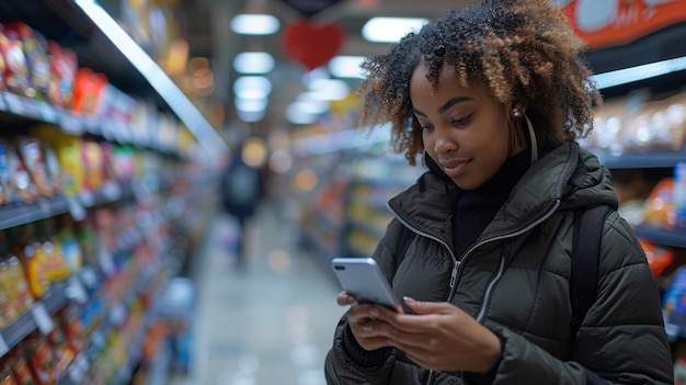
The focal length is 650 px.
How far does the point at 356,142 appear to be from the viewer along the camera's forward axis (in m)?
8.73

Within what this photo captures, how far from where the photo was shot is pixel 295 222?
14.8 m

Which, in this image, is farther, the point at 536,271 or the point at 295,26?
the point at 295,26

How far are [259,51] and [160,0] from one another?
321 inches

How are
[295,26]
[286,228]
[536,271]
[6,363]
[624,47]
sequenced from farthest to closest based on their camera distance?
[286,228]
[295,26]
[624,47]
[6,363]
[536,271]

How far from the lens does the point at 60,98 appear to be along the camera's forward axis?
264 centimetres

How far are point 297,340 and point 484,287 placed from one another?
178 inches

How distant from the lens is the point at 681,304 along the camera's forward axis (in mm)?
2199

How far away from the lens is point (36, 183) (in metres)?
2.42

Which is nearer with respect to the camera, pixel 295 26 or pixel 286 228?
pixel 295 26

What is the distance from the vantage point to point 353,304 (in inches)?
48.3

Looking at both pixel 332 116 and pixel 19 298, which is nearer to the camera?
pixel 19 298

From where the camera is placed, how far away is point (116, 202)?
13.8ft

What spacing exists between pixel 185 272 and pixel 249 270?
2.36 meters

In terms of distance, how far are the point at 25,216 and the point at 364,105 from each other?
1.15 m

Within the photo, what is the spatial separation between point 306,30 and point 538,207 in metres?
5.92

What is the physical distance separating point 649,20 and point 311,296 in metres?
5.69

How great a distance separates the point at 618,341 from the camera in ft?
3.76

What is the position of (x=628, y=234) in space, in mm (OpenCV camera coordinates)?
(533, 78, 1213)

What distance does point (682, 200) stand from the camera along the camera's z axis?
2297 mm

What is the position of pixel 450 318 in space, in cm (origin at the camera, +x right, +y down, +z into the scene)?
(18, 21, 106)

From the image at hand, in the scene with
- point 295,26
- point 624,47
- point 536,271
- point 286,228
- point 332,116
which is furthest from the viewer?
point 286,228

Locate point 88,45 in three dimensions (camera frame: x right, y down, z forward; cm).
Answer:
(-121, -70, 309)
